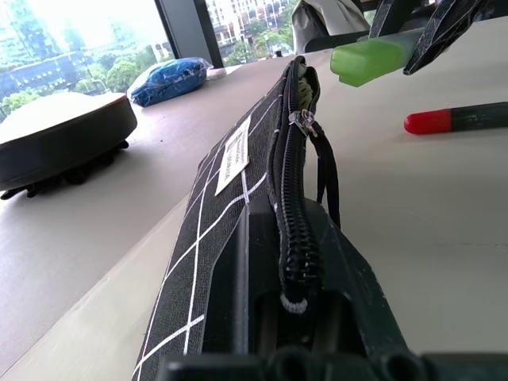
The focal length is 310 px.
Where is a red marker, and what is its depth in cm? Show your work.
Position in the image: (482, 117)
Edges: (455, 108), (457, 130)
Size in the image = sqrt((457 - 455)^2 + (130 - 108)^2) = 22 px
Physical size: about 1.7 cm
Distance from the camera = focal length * physical size / size in the image = 310 * 1.7 / 22 = 24.0 cm
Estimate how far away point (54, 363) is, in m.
0.165
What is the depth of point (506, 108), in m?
0.221
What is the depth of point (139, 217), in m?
0.266
